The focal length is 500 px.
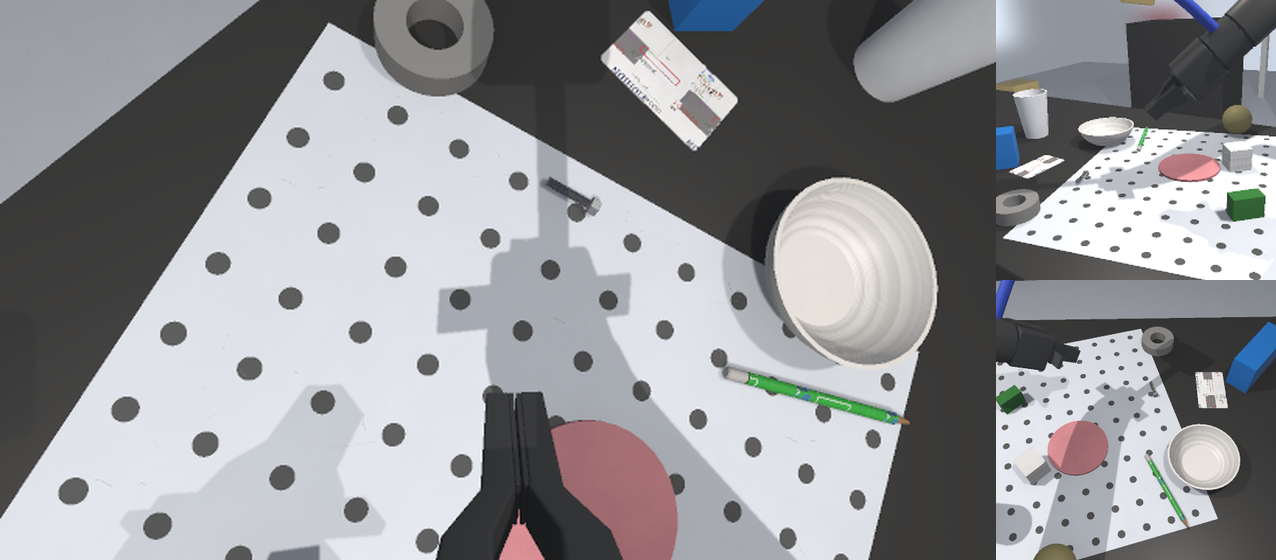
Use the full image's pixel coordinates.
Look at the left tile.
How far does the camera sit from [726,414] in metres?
0.296

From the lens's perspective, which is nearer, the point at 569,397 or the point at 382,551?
the point at 382,551

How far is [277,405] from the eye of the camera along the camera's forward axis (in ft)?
0.805

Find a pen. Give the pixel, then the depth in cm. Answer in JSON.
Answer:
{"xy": [812, 396], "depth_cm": 30.1}

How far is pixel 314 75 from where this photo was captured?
0.275 metres

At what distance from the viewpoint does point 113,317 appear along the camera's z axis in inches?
9.32

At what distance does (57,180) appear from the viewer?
0.241 meters

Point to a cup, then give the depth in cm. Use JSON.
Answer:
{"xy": [926, 47], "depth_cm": 31.1}

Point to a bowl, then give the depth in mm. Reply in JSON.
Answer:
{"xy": [852, 274], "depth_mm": 326}

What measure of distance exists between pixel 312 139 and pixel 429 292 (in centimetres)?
10.6

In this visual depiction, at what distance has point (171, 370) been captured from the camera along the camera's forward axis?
0.781ft

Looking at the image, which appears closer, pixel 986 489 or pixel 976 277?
pixel 986 489

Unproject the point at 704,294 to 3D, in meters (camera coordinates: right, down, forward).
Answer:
(0.127, 0.009, 0.305)

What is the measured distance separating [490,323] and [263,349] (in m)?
0.117

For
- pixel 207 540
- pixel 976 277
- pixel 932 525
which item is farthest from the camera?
pixel 976 277

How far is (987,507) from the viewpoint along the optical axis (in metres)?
0.325

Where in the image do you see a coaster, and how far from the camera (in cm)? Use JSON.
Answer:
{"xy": [612, 490], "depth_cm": 27.0}

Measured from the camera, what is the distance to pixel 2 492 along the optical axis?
217 millimetres

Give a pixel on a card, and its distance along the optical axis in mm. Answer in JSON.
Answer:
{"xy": [669, 79], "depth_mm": 324}

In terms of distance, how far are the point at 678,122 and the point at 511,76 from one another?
0.370 ft

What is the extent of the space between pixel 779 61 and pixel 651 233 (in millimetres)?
167

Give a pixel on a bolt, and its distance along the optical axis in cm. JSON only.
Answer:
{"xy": [577, 197], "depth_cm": 29.0}

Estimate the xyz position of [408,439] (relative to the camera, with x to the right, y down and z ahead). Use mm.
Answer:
(-46, 82, 256)
